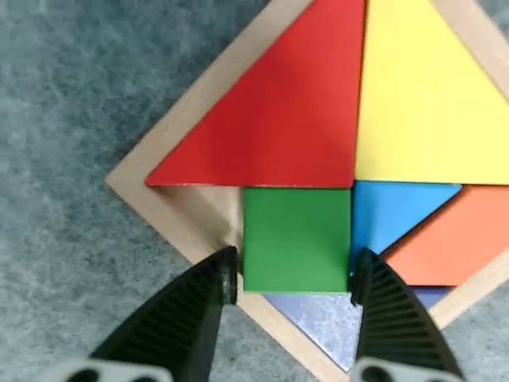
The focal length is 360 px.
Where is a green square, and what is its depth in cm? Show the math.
Position in the image: (296, 239)
Opposite edges: (243, 240), (351, 241)
Span in pixels = √((351 - 243)² + (241 - 240)²) = 108 px
Real span ≈ 3.6 cm
Distance = focal length · real span / span in pixels = 360 · 3.6 / 108 = 12.0 cm
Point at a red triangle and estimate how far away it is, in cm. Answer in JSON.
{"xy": [278, 119], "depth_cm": 11.3}
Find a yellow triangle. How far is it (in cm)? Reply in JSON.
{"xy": [421, 104], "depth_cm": 11.1}
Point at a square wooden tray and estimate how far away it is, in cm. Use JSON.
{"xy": [152, 200], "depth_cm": 12.3}
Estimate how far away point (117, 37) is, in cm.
11.9
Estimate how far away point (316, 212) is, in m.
0.119
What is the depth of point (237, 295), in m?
0.118
